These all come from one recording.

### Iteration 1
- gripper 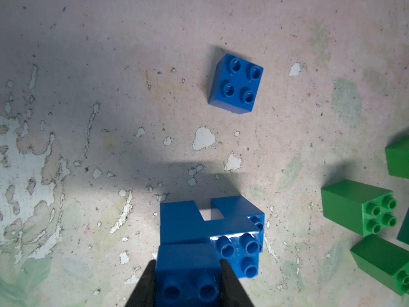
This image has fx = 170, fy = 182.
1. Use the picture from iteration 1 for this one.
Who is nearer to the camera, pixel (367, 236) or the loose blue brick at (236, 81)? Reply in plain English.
That would be the loose blue brick at (236, 81).
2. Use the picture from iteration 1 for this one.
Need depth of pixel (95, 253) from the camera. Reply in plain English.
The camera is 13.8 centimeters from pixel (95, 253).

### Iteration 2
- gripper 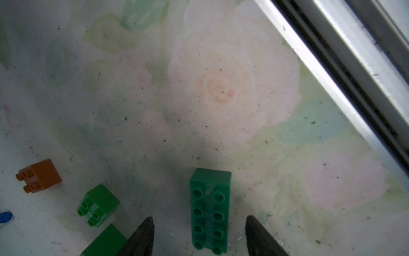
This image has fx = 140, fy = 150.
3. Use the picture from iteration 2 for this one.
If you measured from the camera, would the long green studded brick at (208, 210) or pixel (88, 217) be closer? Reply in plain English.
The long green studded brick at (208, 210), by the look of it.
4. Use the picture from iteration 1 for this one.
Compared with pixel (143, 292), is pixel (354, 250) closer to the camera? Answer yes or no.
no
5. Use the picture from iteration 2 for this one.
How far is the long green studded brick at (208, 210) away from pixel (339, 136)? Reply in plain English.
Estimated: 9.9 centimeters.
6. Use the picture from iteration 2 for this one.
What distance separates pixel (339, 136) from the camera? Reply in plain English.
It's 9.3 centimeters away.
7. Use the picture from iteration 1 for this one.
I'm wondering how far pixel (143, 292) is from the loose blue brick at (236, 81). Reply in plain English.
Around 13.1 centimeters, point to point.
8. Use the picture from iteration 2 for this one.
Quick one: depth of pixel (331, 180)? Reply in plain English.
Roughly 10.1 centimeters from the viewpoint.
